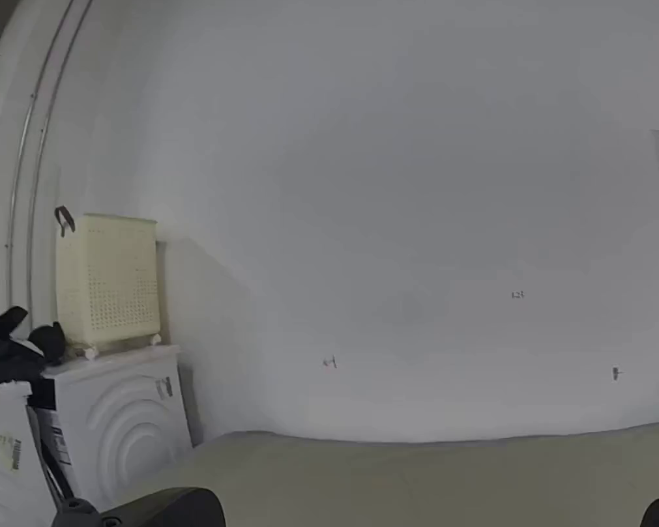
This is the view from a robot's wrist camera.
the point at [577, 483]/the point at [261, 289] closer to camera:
The point at [577, 483].
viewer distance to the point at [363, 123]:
1.30 meters.
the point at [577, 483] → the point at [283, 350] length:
1.05 meters.
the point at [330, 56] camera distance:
1.38 meters.
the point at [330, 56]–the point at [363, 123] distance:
0.37 meters.
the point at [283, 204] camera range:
1.38 meters.
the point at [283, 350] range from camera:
1.33 meters.
